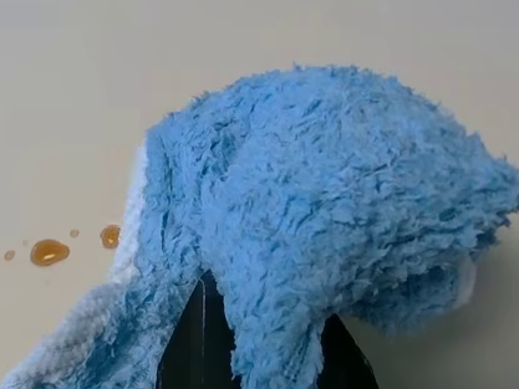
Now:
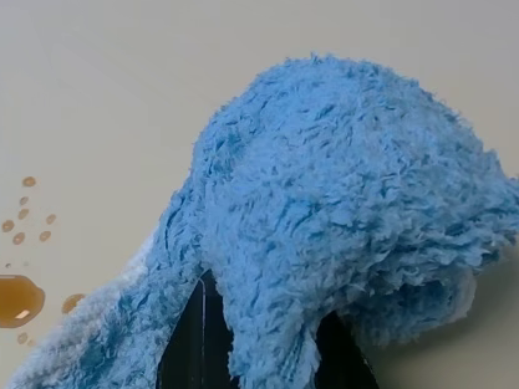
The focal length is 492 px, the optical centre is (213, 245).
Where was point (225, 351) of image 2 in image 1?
on the gripper
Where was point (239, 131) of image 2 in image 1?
moved
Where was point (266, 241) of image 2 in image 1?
moved
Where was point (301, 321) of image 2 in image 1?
moved
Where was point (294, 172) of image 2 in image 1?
moved
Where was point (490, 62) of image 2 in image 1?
out of view
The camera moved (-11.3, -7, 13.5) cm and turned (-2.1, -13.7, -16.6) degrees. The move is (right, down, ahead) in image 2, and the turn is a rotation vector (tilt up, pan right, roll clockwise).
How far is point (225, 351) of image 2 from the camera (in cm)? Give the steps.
Same point in image 1: it moves with the camera, so can't triangulate
Estimated depth ≈ 9.0 cm
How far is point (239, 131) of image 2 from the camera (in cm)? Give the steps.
Same point in image 1: it moved, so can't triangulate
Estimated depth ≈ 10.6 cm
